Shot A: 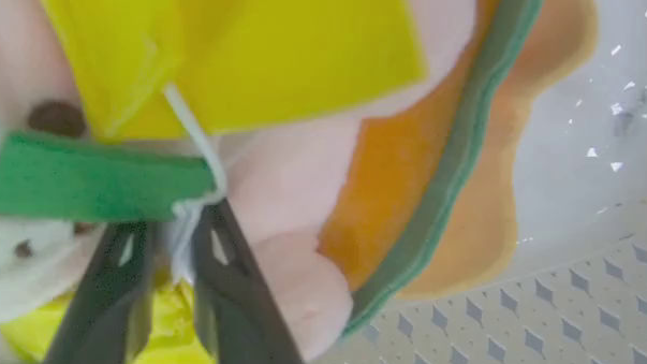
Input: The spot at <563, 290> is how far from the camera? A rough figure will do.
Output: 22cm.
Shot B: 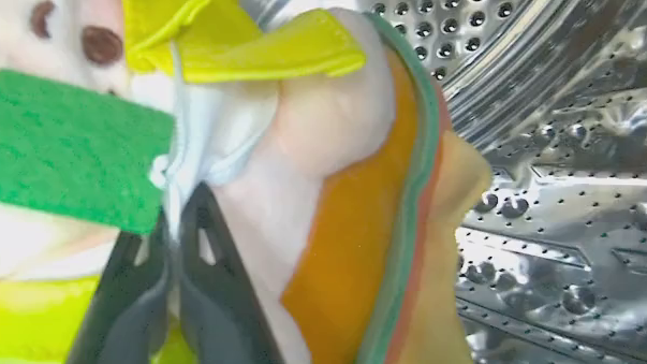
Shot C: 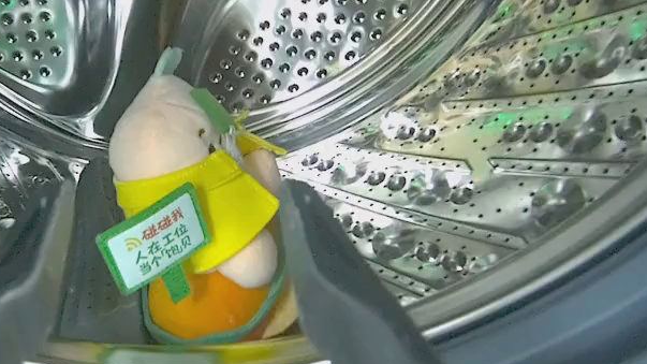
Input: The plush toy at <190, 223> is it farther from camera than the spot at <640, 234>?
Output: Yes.
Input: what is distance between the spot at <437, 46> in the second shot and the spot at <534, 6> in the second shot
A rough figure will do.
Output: 6cm.
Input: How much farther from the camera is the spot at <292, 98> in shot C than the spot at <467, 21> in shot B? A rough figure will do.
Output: 11cm.
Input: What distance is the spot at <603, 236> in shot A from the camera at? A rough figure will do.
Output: 22cm.
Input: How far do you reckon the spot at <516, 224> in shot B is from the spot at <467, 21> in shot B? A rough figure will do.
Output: 14cm.
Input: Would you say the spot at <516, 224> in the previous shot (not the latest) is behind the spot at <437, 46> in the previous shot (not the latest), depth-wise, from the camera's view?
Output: No.
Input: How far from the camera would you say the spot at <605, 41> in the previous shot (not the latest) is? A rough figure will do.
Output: 35cm.
